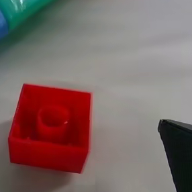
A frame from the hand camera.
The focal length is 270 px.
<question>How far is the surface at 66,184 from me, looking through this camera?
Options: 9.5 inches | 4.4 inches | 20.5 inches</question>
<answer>4.4 inches</answer>
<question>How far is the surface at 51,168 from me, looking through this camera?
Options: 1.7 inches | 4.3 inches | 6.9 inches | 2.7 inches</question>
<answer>4.3 inches</answer>
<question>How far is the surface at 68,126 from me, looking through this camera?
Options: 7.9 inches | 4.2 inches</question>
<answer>4.2 inches</answer>
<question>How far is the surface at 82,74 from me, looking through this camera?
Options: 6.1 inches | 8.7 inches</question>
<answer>6.1 inches</answer>
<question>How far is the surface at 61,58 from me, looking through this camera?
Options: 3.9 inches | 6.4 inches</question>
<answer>6.4 inches</answer>
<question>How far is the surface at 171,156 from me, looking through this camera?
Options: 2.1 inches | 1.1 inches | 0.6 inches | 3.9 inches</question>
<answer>3.9 inches</answer>
